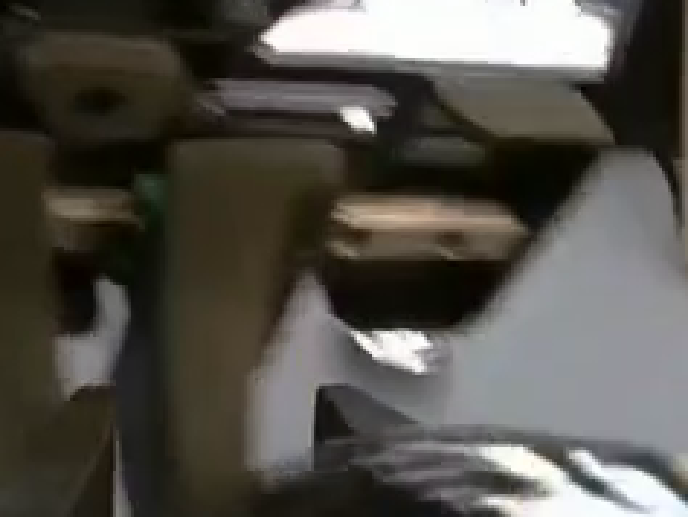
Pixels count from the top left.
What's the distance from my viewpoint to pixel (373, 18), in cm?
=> Roughly 55.6 cm
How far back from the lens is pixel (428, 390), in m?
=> Roughly 0.333 m
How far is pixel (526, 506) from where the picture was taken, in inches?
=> Roughly 3.1 in
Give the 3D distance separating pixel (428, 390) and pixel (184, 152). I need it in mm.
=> Roughly 214 mm
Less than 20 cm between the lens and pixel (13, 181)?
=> Yep
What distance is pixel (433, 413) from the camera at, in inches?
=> Roughly 12.8 in
